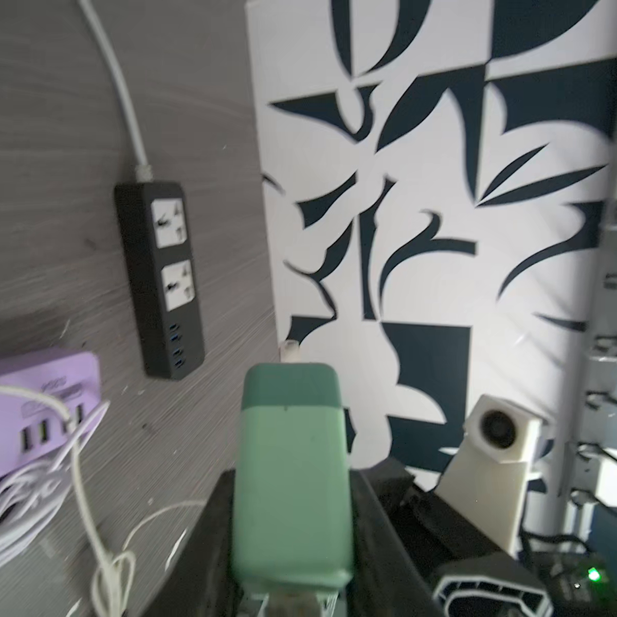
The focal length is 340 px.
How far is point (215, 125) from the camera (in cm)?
40.0
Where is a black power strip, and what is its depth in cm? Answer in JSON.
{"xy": [148, 202], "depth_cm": 26.8}
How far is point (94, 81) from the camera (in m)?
0.255
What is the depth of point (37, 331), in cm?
22.0
